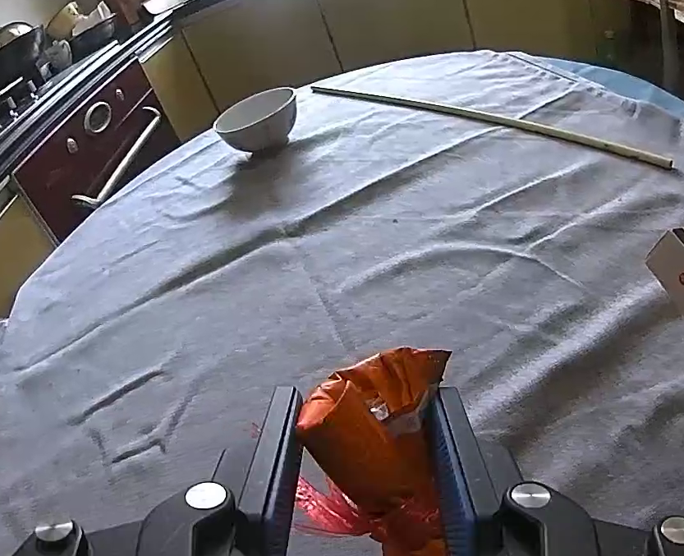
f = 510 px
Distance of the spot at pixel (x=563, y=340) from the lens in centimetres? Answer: 28.9
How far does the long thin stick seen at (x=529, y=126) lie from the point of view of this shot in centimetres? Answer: 47.5
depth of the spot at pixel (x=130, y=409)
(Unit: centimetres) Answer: 37.1
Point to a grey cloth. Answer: (x=444, y=235)
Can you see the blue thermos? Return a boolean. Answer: False
